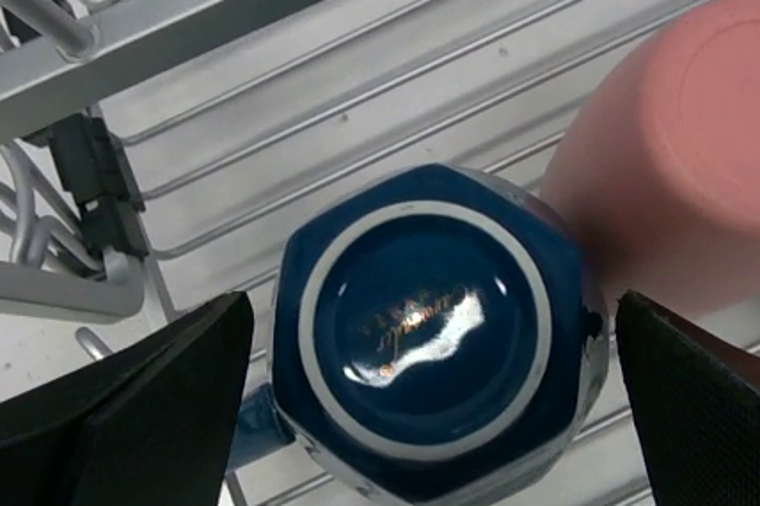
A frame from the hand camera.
Q: how much further does the gripper need to advance to be level with the pink cup at (743, 135)
A: 17 mm
Q: Please report the distance between the fingertips and the upturned dark-blue mug at (423, 332).
A: 24 mm
Q: How much left-right adjustment before the fingers are lined up with the pink cup at (743, 135)?
A: 61 mm right
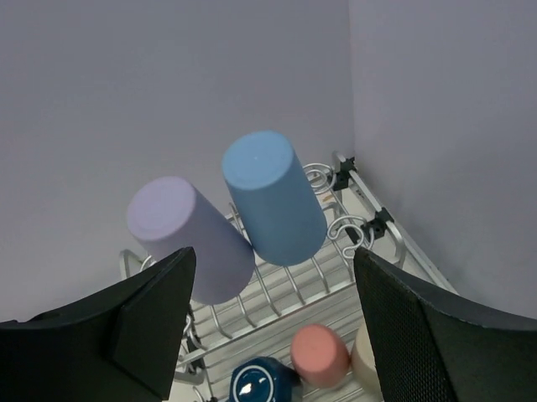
Q: how much further does the gripper need to advance to be level with the light-blue tumbler at (274, 208)
A: 91 mm
Q: How much left-right adjustment before the fingers are lined up with the light-blue tumbler at (274, 208)?
A: 1 mm right
